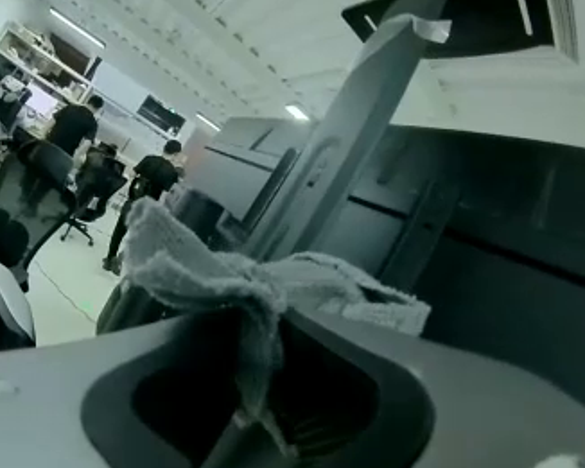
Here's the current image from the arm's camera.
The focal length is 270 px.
- Depth check: which is nearer the camera, the point at x=302, y=325 or the point at x=357, y=9? Tell me briefly.
- The point at x=302, y=325 sits closer.
- Is the point at x=194, y=38 nearer than 1m to the camera or not? (yes/no)
- No
- Depth of the point at x=415, y=65 from the viewer? Tell me briefly.
- 0.191m or so.
- camera to the point at x=282, y=18 distance pls
Tell me briefly.
- 1.719m.
